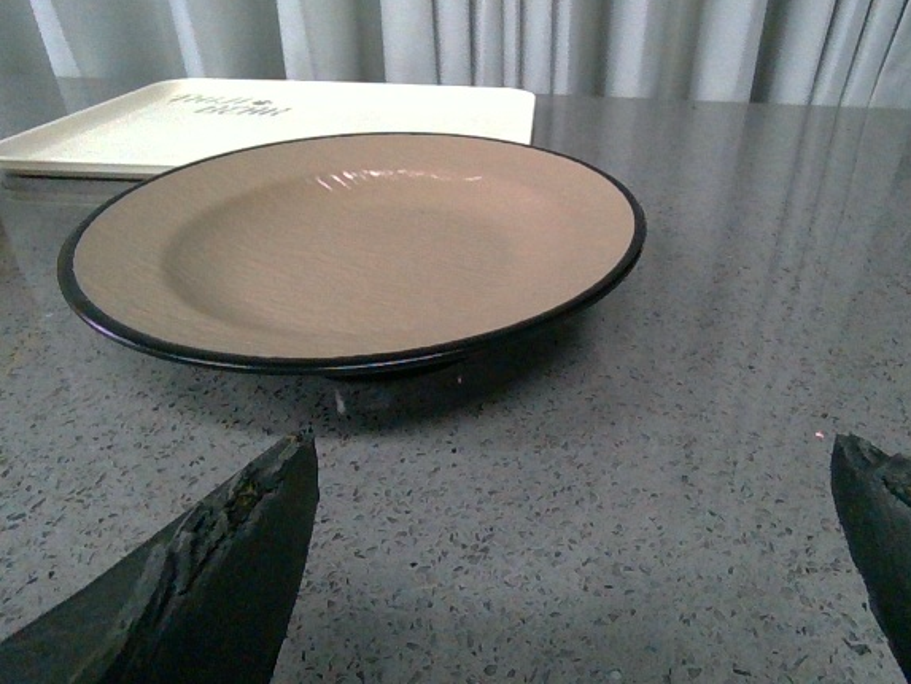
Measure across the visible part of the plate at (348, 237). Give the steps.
True size ≈ 20.0 cm
Edges: (59, 256), (639, 256)
Apparent size = 639 − 59 = 580 px
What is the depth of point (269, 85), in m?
0.669
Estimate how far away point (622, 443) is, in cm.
21.2
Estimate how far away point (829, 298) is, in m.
0.304
